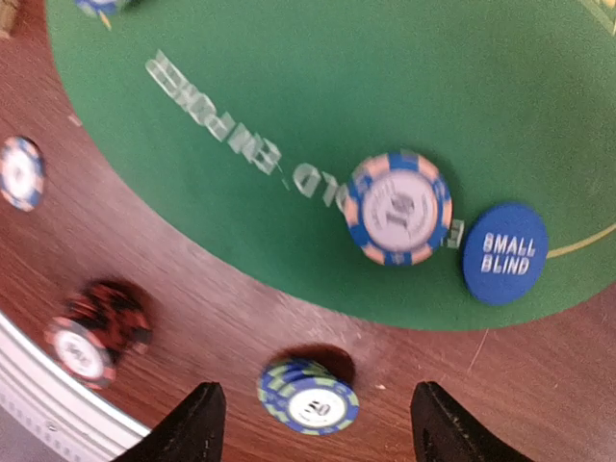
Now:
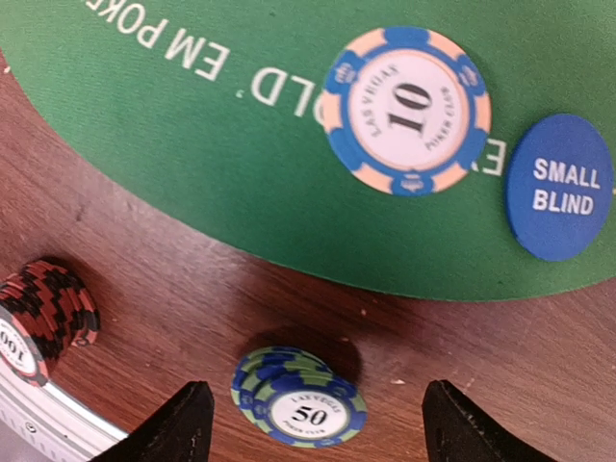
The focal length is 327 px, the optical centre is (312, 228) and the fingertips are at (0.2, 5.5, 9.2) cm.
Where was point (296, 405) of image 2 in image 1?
[309, 400]
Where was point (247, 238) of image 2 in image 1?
[282, 282]
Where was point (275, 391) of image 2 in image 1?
[295, 389]
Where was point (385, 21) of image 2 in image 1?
[390, 140]
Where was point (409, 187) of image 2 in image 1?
[396, 261]
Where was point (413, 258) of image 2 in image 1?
[395, 301]
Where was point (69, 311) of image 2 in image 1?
[128, 328]
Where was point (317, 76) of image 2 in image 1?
[341, 178]
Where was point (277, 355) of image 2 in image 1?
[296, 364]
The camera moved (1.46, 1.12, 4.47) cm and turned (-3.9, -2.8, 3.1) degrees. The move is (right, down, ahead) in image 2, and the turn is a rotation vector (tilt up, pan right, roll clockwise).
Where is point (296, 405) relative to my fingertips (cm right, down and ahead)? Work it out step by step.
Match in image 1: (309, 400)
Lens distortion: large, but it has little effect on this depth
With the camera's turn undone = (309, 400) rotated by (3.9, 2.8, -3.1) degrees = (333, 372)
Parallax in x = 333 - 296 = 37 px
Pixels from centre = 333 - 312 = 21 px
Depth = (focal length * move right - pixels from centre * move ahead) / parallax = (327 * 1.46 - 21 * 4.47) / 37 = (477.42 - 93.87) / 37 = 383.55 / 37 = 10.4 cm
Right of the camera ~ -0.6 cm
Down from the camera ~ 6.2 cm
Offset = (right, down, depth) - fingertips = (-0.6, 6.2, 10.4) - (0.2, 5.5, 9.2) = (-0.8, 0.7, 1.2) cm
Between the fingers? maybe
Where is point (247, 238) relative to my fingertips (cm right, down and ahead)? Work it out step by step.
Match in image 1: (282, 282)
Lens distortion: small
With the camera's turn undone = (282, 282) rotated by (3.9, 2.8, -3.1) degrees = (301, 260)
Parallax in x = 301 - 247 = 54 px
Pixels from centre = 301 - 312 = -11 px
Depth = (focal length * move right - pixels from centre * move ahead) / parallax = (327 * 1.46 - (-11) * 4.47) / 54 = (477.42 - (-49.17)) / 54 = 526.59 / 54 = 9.8 cm
Right of the camera = (x - centre x) * depth / focal length = (247 - 312) * 9.8 / 327 = -1.9 cm
Down from the camera = (y - centre y) * depth / focal length = (238 - 228) * 9.8 / 327 = 0.3 cm
Offset = (right, down, depth) - fingertips = (-1.9, 0.3, 9.8) - (0.2, 5.5, 9.2) = (-2.1, -5.2, 0.6) cm
Between the fingers? no
